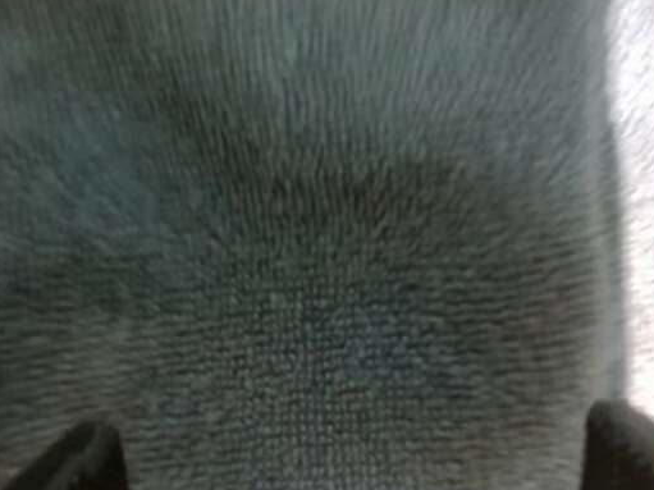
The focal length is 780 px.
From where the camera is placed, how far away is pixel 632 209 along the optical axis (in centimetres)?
17.2

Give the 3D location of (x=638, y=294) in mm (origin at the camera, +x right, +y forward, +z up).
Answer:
(70, 178, -11)

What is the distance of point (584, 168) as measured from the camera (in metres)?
0.159

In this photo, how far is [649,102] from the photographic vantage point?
6.66 inches

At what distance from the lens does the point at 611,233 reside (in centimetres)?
17.2

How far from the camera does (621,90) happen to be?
0.550 feet

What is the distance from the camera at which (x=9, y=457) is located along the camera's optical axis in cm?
15.8

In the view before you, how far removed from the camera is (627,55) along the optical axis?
0.166 meters

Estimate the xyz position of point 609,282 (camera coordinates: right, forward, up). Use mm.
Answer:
(61, 171, -8)

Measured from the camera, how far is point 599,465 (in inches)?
3.37

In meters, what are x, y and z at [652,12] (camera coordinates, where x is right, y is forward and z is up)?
(0.067, 0.164, 0.048)

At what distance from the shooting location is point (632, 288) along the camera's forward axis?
0.581 feet
